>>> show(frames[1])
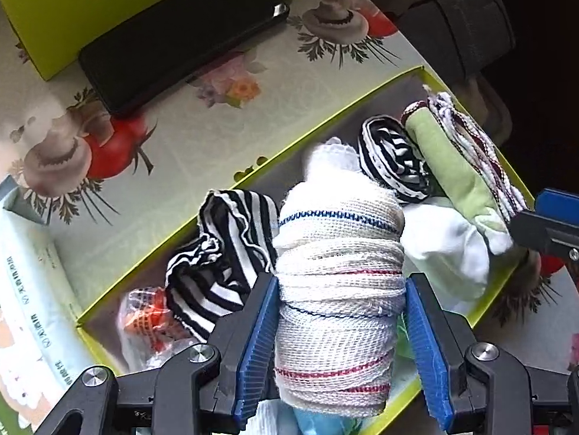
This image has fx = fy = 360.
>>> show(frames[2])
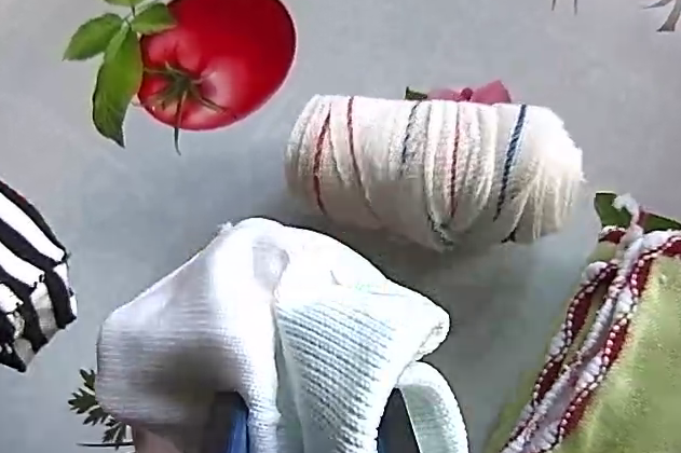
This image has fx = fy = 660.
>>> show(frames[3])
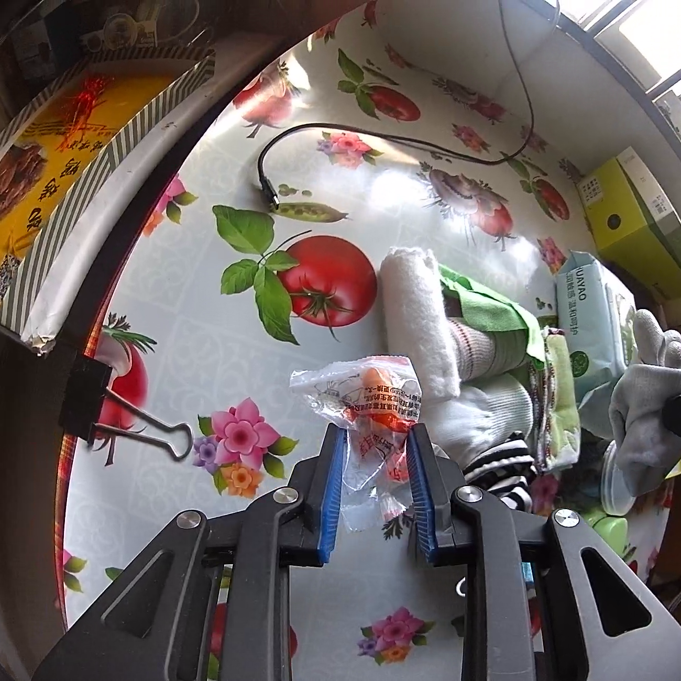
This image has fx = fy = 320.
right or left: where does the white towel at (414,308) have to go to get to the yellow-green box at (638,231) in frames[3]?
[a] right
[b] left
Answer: [a]
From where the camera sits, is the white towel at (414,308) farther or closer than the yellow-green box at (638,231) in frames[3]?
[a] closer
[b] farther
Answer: [a]
